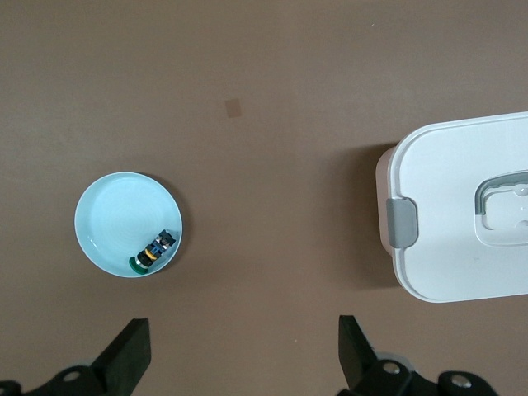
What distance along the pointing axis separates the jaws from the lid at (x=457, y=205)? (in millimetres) about 245 mm
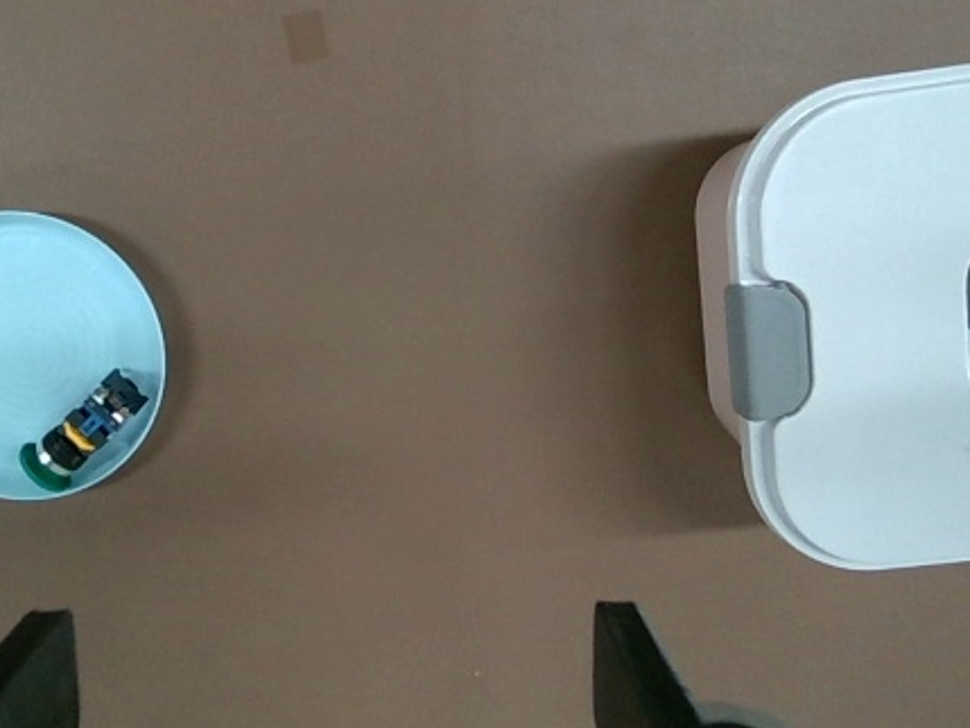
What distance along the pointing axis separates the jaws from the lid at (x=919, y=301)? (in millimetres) about 246 mm
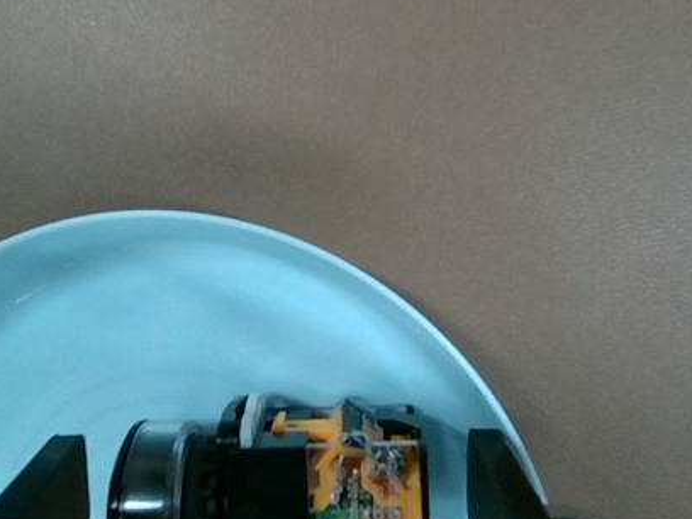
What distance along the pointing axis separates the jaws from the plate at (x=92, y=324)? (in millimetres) about 7 mm
